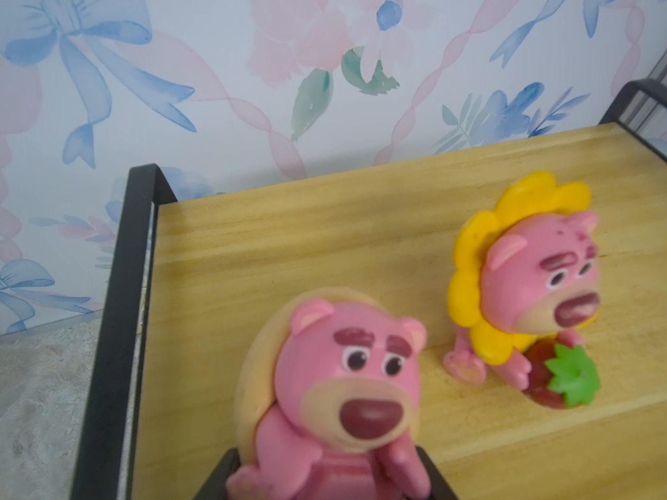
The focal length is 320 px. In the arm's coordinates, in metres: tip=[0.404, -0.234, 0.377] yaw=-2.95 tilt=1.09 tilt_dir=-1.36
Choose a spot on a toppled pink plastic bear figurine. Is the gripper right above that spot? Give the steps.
Toppled pink plastic bear figurine: pixel (525, 290)
Spot straight below the gripper: (320, 467)
Offset right in the image: about 0.058 m
Offset up in the image: about 0.037 m
Image right, in the arm's axes = (cos(yaw), sin(yaw)) = (cos(-2.95), sin(-2.95)) = (-0.982, -0.190)
Image up, in the arm's axes = (-sin(yaw), cos(yaw)) = (0.190, -0.982)
Move = offset right * image right + offset up * image up = 0.058 * (-0.982, -0.190) + 0.037 * (0.190, -0.982) = (-0.050, -0.047) m
Target = tip + move = (0.404, -0.234) + (-0.050, -0.047) = (0.354, -0.281) m
Length of the move = sqrt((-0.050)^2 + (-0.047)^2) = 0.069 m
Lined up (within 0.02 m)? 0.069 >= 0.02, so no
